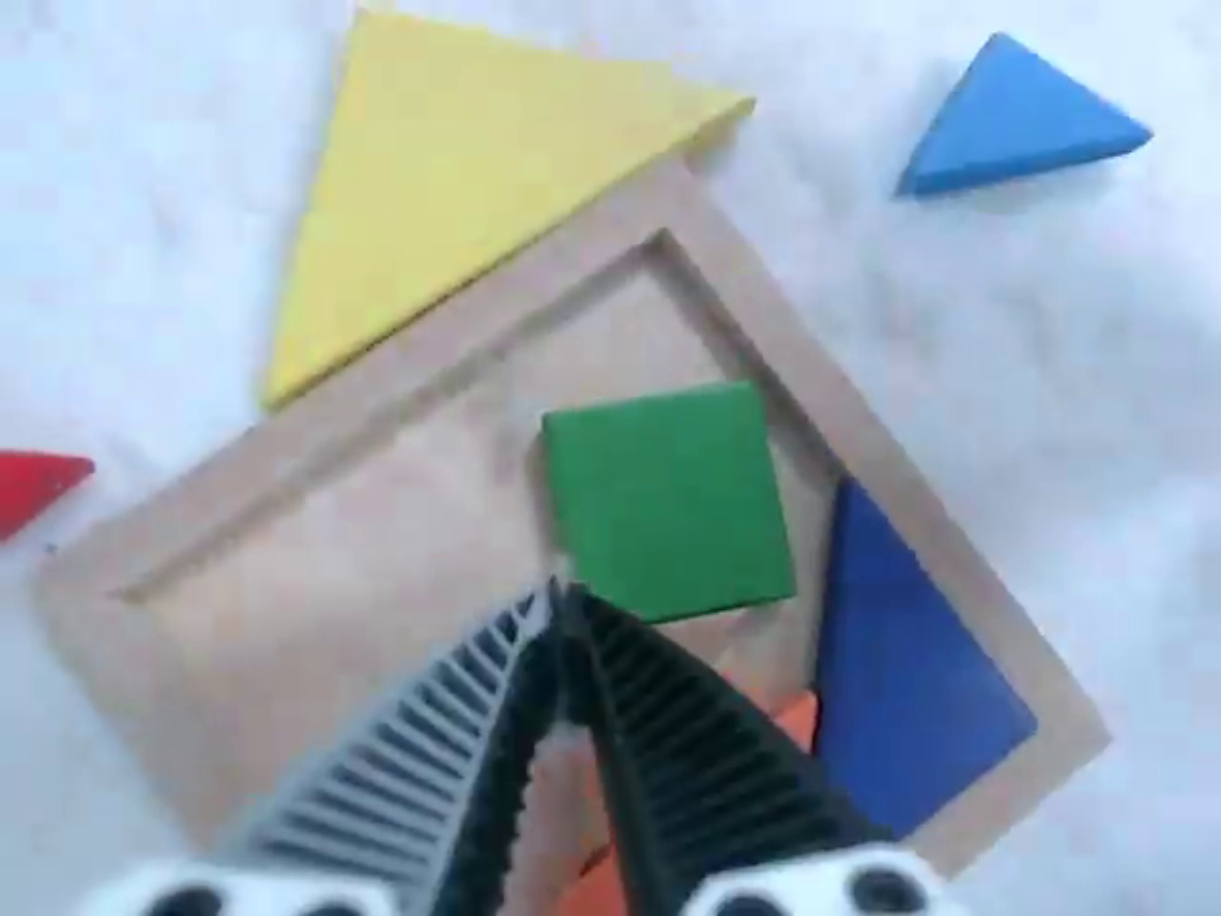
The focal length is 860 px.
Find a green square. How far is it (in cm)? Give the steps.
Location: (662, 481)
Endpoints: (646, 397), (687, 614)
Apparent span = sqrt((687 - 646)^2 + (614 - 397)^2) = 221 px
Physical span ≈ 3.5 cm
Distance = focal length * physical span / apparent span = 860 * 3.5 / 221 = 13.6 cm
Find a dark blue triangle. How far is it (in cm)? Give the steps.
Location: (918, 710)
Endpoints: (819, 701), (949, 604)
Apparent span = sqrt((949 - 819)^2 + (701 - 604)^2) = 162 px
Physical span ≈ 2.6 cm
Distance = focal length * physical span / apparent span = 860 * 2.6 / 162 = 13.8 cm
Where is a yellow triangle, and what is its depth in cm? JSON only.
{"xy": [472, 138], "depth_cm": 14.2}
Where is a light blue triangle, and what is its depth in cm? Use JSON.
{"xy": [1015, 119], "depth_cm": 15.1}
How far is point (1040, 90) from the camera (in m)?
0.151
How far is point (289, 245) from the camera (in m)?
0.146
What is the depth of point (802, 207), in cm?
15.5
